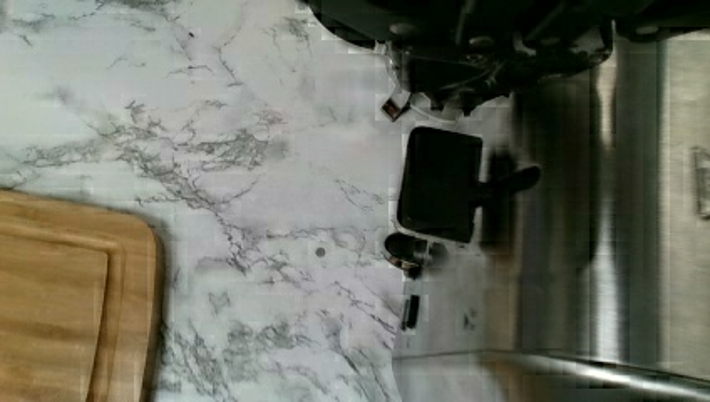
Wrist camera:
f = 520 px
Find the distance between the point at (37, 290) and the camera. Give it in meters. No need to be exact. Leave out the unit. 0.27
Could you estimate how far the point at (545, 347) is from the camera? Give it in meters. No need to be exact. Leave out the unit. 0.14
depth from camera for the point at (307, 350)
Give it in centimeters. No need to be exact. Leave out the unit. 30
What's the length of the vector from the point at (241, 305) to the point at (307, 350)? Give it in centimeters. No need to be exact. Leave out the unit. 5
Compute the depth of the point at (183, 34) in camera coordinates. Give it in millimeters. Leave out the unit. 356
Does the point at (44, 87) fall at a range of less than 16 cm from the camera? No
